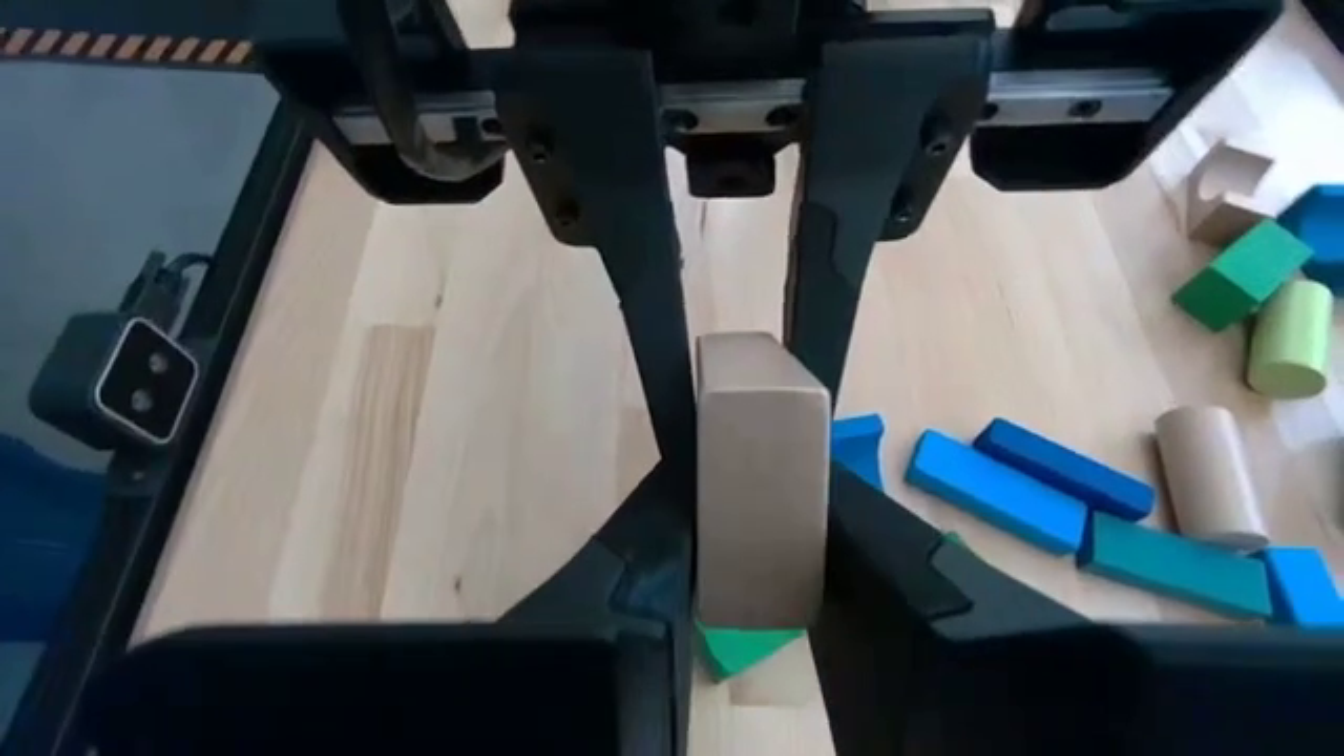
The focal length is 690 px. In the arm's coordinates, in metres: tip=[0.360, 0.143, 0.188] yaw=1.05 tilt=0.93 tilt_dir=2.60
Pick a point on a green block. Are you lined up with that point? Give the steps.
Green block: at (740, 649)
Going straight down, the gripper lands at: (734, 489)
Offset right in the picture ≈ 0.020 m
Offset up in the picture ≈ 0.008 m (as if seen from straight overhead; perspective puts the point's pixel below the landing spot)
Picture right, in the arm's axes = (cos(yaw), sin(yaw)) = (cos(1.05), sin(1.05)) = (0.498, 0.867)
Picture up, in the arm's axes = (-sin(yaw), cos(yaw)) = (-0.867, 0.498)
Move = offset right × picture right + offset up × picture up = 0.020 × (0.498, 0.867) + 0.008 × (-0.867, 0.498) = (0.003, 0.021) m
Target = tip + move = (0.360, 0.143) + (0.003, 0.021) = (0.363, 0.164) m
Distance to move = √(0.003² + 0.021²) = 0.021 m
Lined up (within 0.02 m)? 0.021 ≥ 0.02, so no
